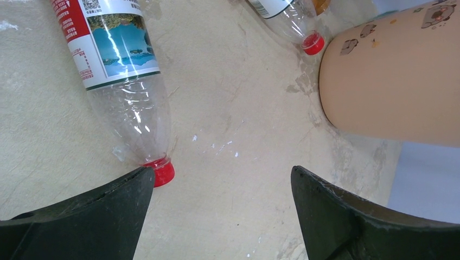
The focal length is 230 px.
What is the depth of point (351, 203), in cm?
8.6
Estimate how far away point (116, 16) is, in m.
0.171
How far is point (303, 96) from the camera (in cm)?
41.3
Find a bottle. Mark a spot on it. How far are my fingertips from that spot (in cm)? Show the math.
Where the fingertips would meet: pixel (221, 170), depth ≈ 14.8 cm
Bottle: pixel (102, 24), depth ≈ 16.7 cm
Ahead = object depth - fingertip depth = 16.7 - 14.8 = 1.9 cm
Right of the fingertips ≈ -8.7 cm
Down from the fingertips ≈ -10.2 cm
Distance = √(ahead² + right² + down²) = √(1.9² + (-8.7)² + (-10.2)²) = 13.5 cm
